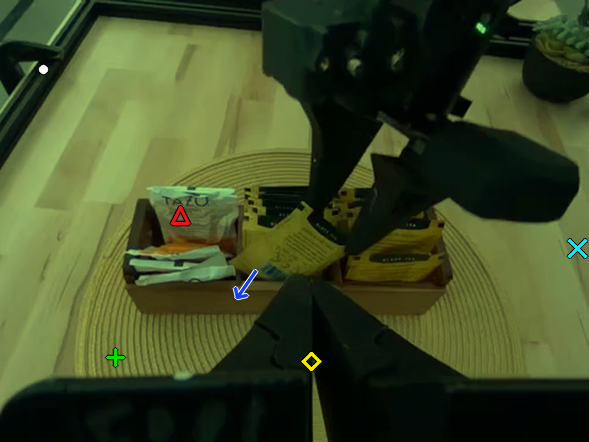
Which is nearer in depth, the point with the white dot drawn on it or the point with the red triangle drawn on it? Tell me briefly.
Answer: Pretty sure it's the point with the red triangle drawn on it.
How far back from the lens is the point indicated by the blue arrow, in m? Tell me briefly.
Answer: Depth: 0.302 metres.
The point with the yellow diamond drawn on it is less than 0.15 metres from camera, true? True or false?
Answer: true
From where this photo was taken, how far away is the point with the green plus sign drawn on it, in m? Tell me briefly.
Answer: 0.300 metres from the camera.
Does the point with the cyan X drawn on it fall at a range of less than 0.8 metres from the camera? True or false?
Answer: true
